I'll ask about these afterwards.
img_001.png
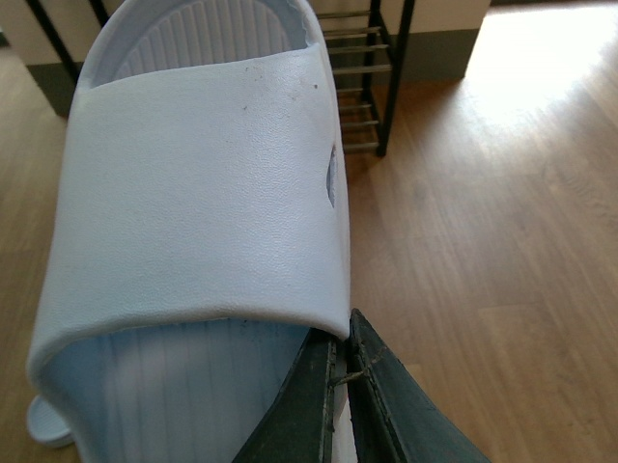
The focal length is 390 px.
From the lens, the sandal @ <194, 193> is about 8.4 cm away.
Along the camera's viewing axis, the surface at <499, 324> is 54.7 cm out.
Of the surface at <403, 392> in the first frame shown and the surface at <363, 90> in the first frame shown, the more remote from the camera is the surface at <363, 90> in the first frame shown.
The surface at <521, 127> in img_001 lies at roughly 79.6 cm from the camera.
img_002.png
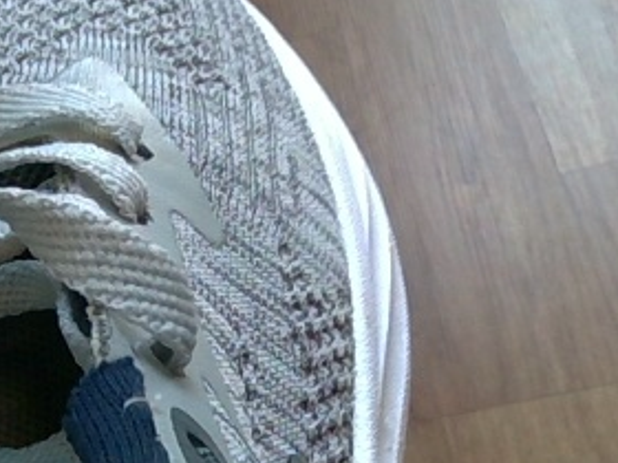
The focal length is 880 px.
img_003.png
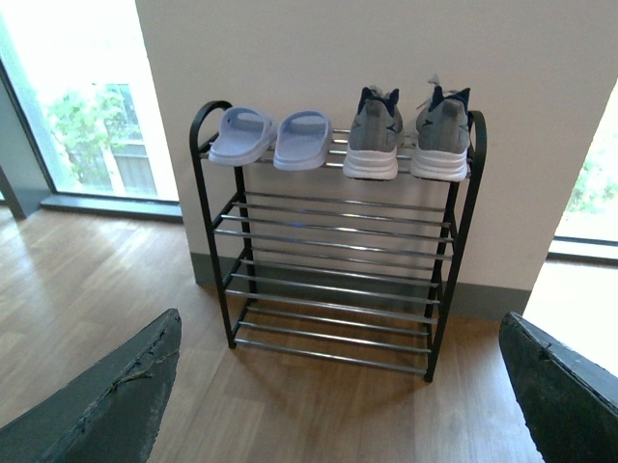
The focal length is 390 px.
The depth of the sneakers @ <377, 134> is 57.4 cm.
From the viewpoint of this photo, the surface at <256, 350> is 95.7 cm away.
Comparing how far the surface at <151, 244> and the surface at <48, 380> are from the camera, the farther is the surface at <151, 244>.
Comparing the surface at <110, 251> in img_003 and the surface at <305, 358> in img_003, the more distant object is the surface at <110, 251> in img_003.
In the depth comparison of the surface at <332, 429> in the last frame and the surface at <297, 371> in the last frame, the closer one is the surface at <332, 429> in the last frame.
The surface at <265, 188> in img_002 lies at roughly 15.6 cm from the camera.
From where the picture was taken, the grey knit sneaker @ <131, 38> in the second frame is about 17.7 cm away.
